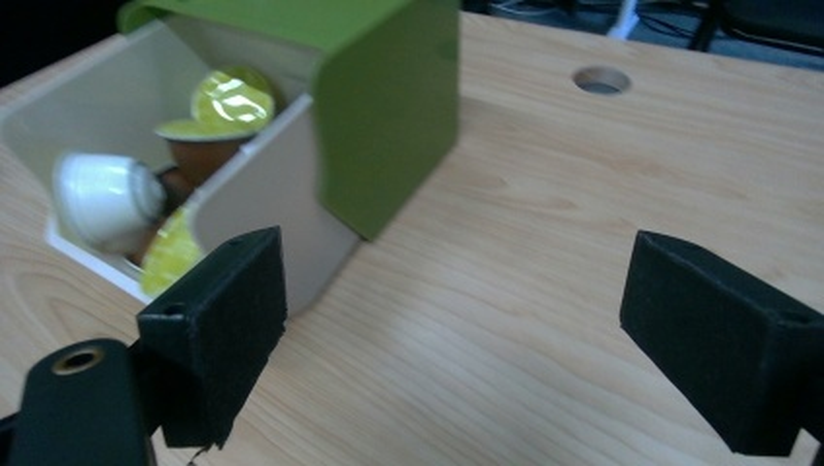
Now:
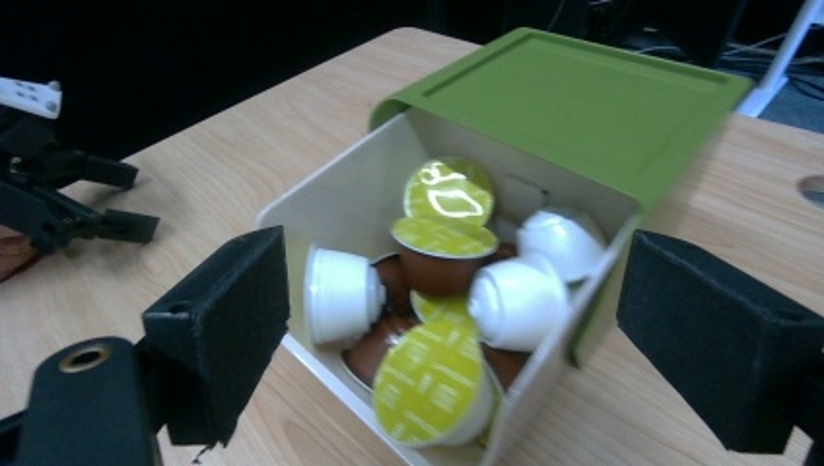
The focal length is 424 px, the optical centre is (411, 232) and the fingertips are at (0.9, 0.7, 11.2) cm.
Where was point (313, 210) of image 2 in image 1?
[72, 120]
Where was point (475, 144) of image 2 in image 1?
[247, 49]
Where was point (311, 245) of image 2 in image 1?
[67, 150]
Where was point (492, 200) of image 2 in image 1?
[273, 102]
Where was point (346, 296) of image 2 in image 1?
[107, 189]
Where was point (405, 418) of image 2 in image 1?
[159, 278]
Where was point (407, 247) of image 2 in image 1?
[169, 138]
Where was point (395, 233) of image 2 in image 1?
[157, 131]
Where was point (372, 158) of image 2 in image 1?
[137, 71]
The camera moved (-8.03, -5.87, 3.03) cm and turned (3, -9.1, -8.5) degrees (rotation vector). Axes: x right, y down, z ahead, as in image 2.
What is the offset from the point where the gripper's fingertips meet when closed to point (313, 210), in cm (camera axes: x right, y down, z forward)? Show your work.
Same point in image 1: (72, 120)
Lens distortion: small
With the camera's turn undone = (72, 120) rotated by (-3, 9.1, 8.5) degrees = (190, 115)
Parallax in x = 190 - 313 = -123 px
Pixels from centre = 190 - 411 = -221 px
Depth = (focal length * move right - pixels from centre * move ahead) / parallax = (424 * (-8.03) - (-221) * 3.03) / (-123) = (-3404.72 - (-669.63)) / (-123) = -2735.09 / (-123) = 22.2 cm
Right of the camera = (x - centre x) * depth / focal length = (313 - 411) * 22.2 / 424 = -5.1 cm
Down from the camera = (y - centre y) * depth / focal length = (210 - 232) * 22.2 / 424 = -1.2 cm
Offset = (right, down, depth) - fingertips = (-5.1, -1.2, 22.2) - (0.9, 0.7, 11.2) = (-6.0, -1.9, 11.0) cm
Between the fingers? no
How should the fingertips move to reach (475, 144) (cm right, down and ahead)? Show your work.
Same point in image 1: (247, 49)
Lens distortion: small
With the camera's turn undone = (247, 49) rotated by (-3, 9.1, 8.5) degrees = (348, 66)
Parallax in x = 348 - 475 = -127 px
Pixels from centre = 348 - 411 = -63 px
Depth = (focal length * move right - pixels from centre * move ahead) / parallax = (424 * (-8.03) - (-63) * 3.03) / (-127) = (-3404.72 - (-190.89)) / (-127) = -3213.83 / (-127) = 25.3 cm
Right of the camera = (x - centre x) * depth / focal length = (475 - 411) * 25.3 / 424 = 3.8 cm
Down from the camera = (y - centre y) * depth / focal length = (144 - 232) * 25.3 / 424 = -5.3 cm
Offset = (right, down, depth) - fingertips = (3.8, -5.3, 25.3) - (0.9, 0.7, 11.2) = (2.9, -6.0, 14.1) cm
Between the fingers? no
